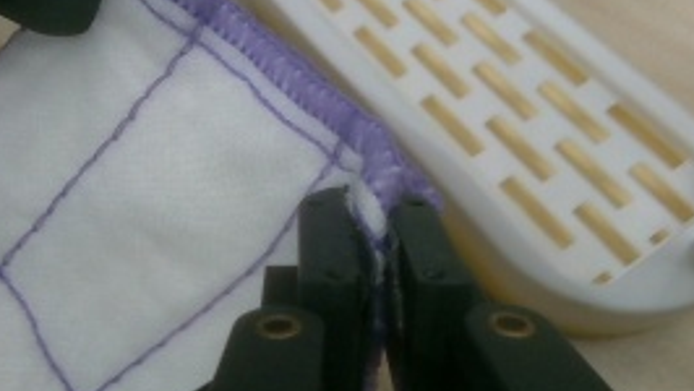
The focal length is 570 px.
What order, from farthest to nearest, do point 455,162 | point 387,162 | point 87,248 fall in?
point 455,162 → point 87,248 → point 387,162

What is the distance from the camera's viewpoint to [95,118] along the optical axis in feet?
0.391

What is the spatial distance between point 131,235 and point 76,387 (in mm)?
34

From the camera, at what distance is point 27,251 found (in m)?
0.123

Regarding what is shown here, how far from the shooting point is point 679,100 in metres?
0.166

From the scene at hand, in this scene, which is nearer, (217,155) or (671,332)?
(217,155)

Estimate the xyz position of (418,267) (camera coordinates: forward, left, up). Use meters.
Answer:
(0.075, -0.009, -0.009)

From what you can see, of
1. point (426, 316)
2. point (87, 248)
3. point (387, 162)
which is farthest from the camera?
point (87, 248)

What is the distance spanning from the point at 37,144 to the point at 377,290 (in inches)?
3.44

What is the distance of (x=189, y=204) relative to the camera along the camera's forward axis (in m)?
0.106

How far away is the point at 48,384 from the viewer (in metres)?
0.116

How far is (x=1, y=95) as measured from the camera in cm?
13.0

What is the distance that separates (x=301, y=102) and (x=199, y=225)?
30mm

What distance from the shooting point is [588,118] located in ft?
0.497

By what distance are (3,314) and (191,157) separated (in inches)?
2.38

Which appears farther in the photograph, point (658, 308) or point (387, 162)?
point (658, 308)

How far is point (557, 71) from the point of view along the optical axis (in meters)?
0.158

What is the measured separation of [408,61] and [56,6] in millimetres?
94

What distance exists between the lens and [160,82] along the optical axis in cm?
11.5

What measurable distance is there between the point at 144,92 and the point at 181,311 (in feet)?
0.151

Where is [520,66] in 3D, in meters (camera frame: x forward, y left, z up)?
(0.160, -0.047, 0.036)

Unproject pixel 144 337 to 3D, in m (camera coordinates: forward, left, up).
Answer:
(0.108, 0.040, -0.028)
